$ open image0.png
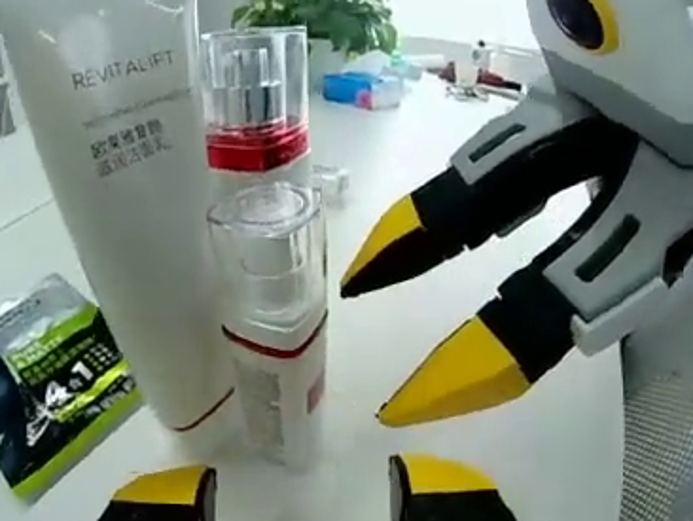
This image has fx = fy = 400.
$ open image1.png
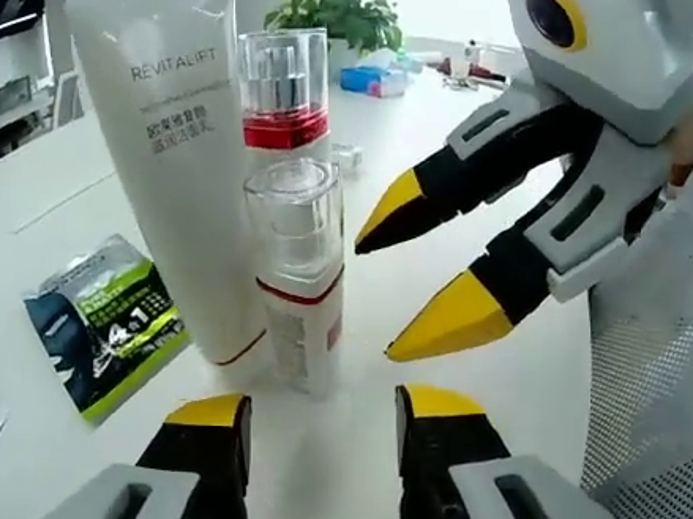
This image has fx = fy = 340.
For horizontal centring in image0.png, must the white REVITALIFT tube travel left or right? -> right
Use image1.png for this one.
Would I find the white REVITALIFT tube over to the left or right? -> left
